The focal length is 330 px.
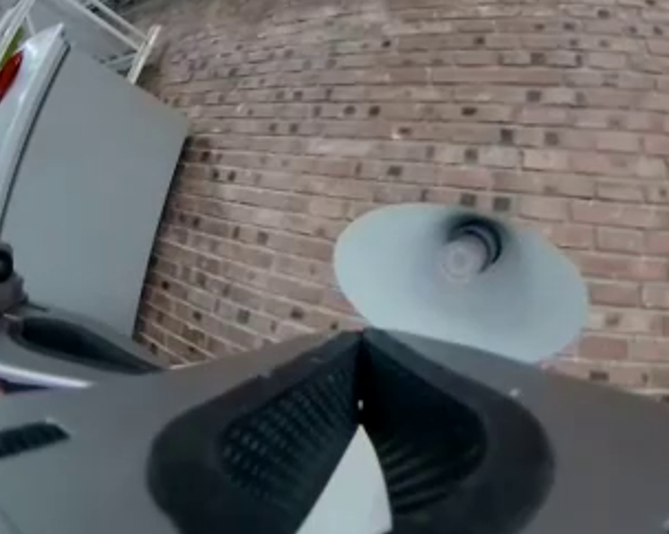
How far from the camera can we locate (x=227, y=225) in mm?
1055

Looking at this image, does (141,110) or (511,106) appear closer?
(511,106)

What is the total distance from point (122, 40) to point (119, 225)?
1.013m

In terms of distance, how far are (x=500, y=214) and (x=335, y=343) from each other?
72.7 cm

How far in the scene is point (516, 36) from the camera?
687mm

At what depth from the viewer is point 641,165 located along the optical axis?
0.571m

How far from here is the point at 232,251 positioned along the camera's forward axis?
104.1 cm

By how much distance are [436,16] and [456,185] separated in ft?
1.836

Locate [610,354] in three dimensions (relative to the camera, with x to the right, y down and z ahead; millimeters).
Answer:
(578, 231, 612)

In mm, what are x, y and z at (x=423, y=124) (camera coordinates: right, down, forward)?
(236, -369, 800)

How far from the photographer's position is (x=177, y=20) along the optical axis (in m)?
1.376

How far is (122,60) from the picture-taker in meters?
1.378

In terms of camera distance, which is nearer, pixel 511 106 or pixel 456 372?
pixel 456 372

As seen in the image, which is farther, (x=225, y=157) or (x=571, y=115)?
(x=225, y=157)

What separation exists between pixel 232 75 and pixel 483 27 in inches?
36.80

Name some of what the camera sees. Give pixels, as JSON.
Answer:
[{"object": "bulb", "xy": [474, 249]}]

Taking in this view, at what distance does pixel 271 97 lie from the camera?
3.359 ft

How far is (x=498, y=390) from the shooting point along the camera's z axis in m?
0.073
